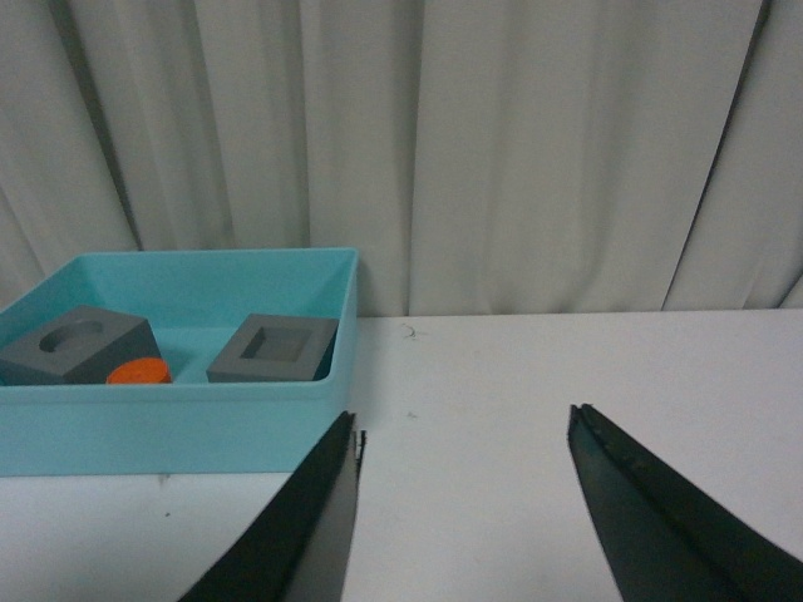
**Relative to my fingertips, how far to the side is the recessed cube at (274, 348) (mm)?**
125 mm left

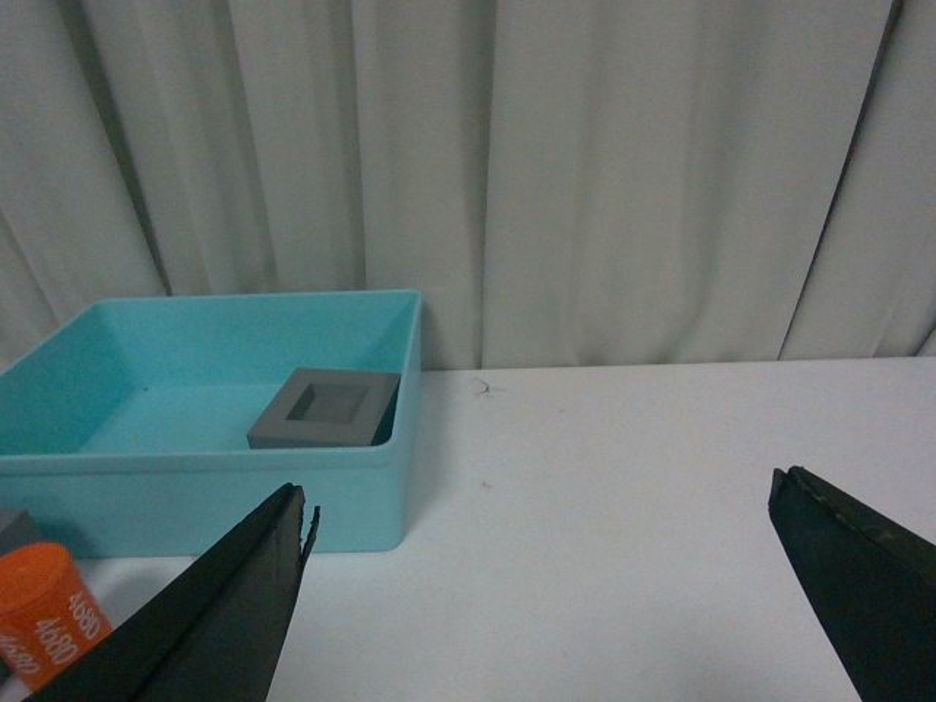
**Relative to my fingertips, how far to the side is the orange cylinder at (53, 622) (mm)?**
229 mm left

